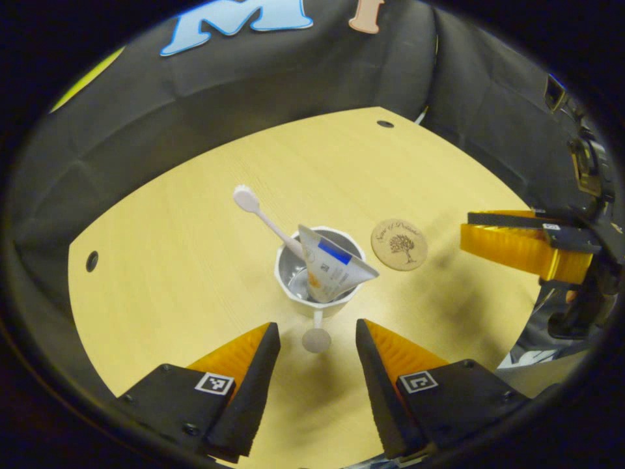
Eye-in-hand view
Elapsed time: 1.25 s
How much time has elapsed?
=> 1.25 s
Estimate the camera's range to the wooden desktop at (174, 260). Tell me briefly.
=> Its depth is about 30.0 cm.
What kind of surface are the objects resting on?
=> A light wood-coloured tabletop
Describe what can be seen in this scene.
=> A white cup holding a toothbrush and a tube stands on a pale wooden table, with a round tree-printed coaster beside it. Black and orange gripper fingers reach in from the bottom, and another gripper is on the right. Dark fabric surrounds the table, with parts of large coloured letters at the top.
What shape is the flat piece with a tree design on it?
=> Round
Let me know the depth of point (388, 346). Tell me briefly.
=> 10.5 cm or so.
